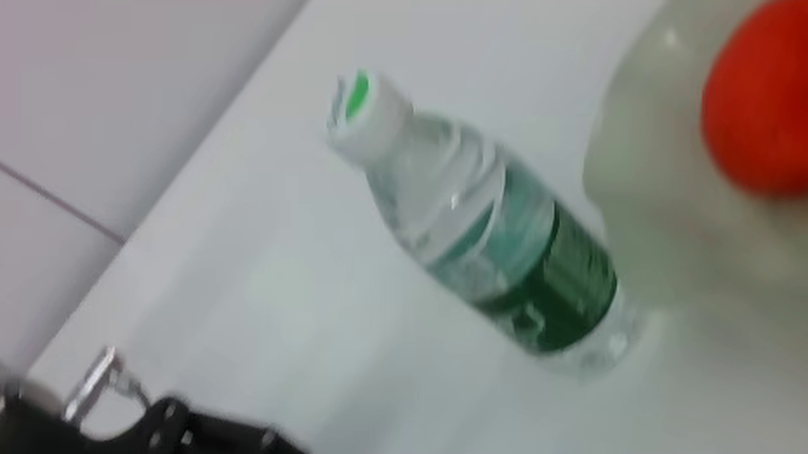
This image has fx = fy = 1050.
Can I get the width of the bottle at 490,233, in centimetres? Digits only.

5.9

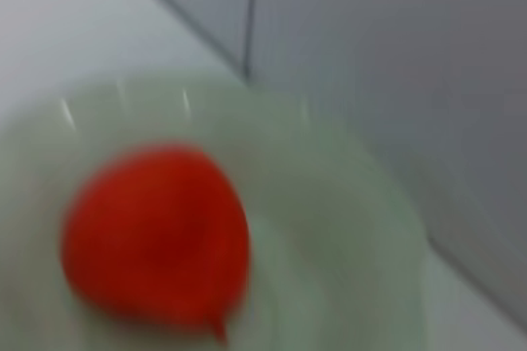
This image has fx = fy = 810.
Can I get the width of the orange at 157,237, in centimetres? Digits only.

8.4

